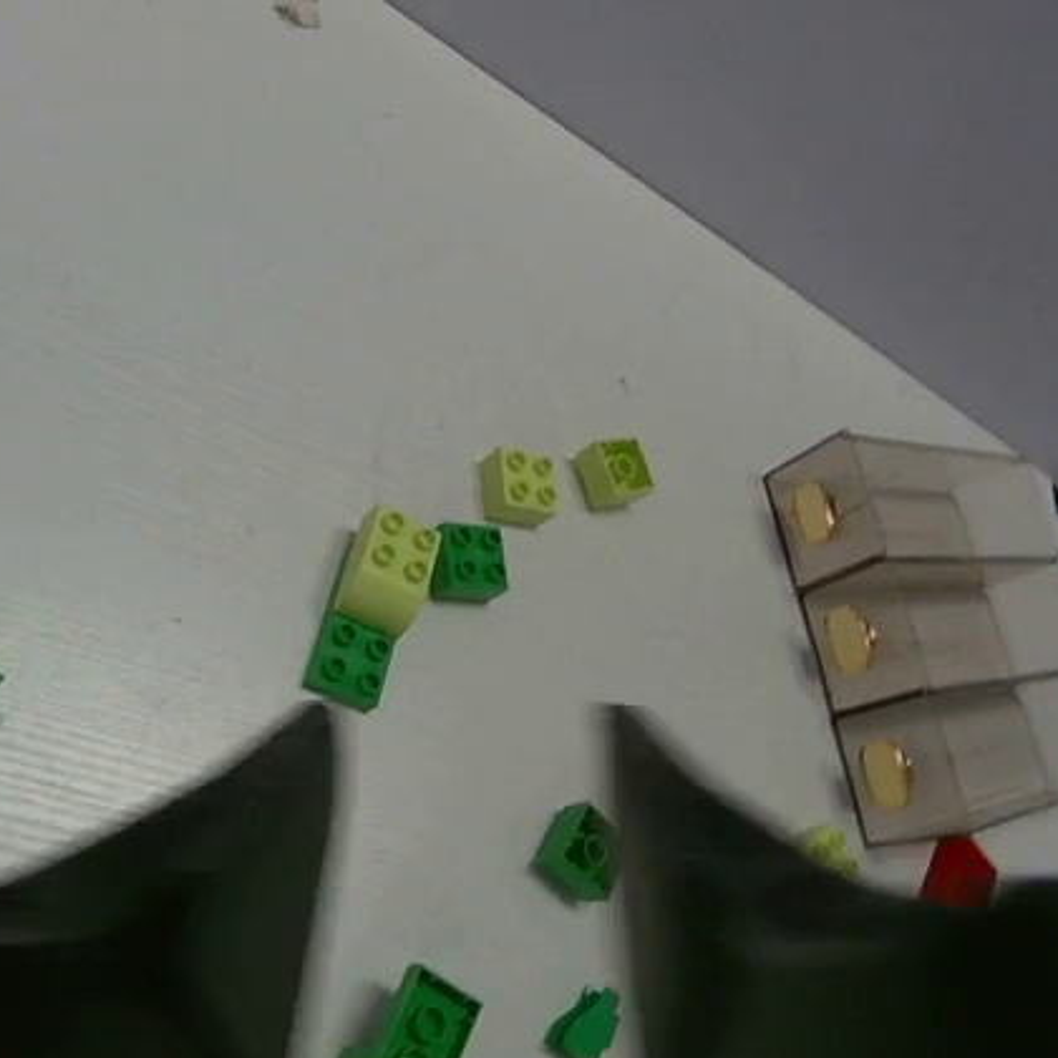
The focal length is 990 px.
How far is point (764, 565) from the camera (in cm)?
60.2
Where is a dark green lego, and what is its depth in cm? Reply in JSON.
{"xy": [578, 862], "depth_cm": 43.6}
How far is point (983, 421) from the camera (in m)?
0.82
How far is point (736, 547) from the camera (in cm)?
59.1
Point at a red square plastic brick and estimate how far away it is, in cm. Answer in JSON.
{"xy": [963, 875], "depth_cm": 59.0}
